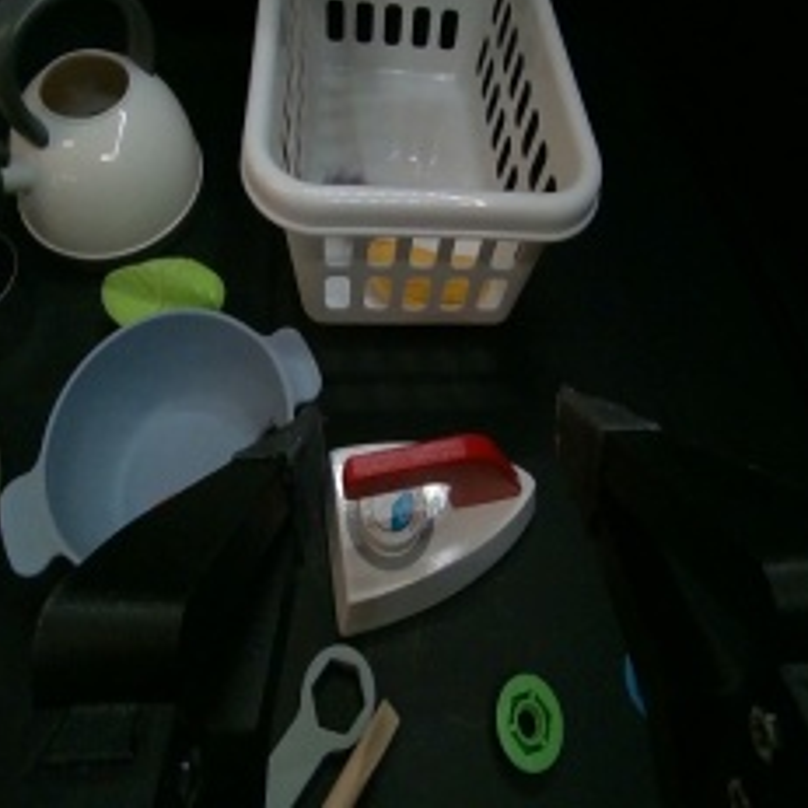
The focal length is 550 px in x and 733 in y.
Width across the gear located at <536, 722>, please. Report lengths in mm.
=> 33
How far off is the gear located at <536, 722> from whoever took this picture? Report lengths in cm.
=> 26.7
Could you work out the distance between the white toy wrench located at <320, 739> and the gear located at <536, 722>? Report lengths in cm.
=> 10.4
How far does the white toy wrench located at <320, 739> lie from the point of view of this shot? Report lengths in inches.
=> 9.8
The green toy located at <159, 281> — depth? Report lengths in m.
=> 0.335
